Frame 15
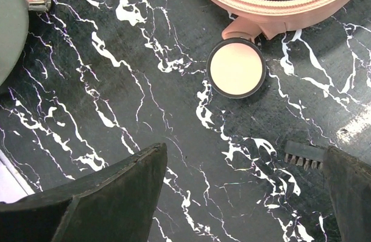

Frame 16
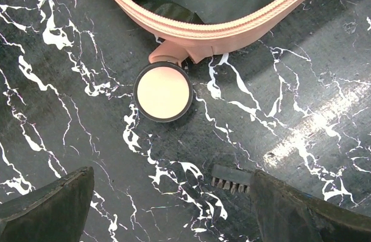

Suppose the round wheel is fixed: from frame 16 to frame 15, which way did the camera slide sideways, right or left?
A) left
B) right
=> A
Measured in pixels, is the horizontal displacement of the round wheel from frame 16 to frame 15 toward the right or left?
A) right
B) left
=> A
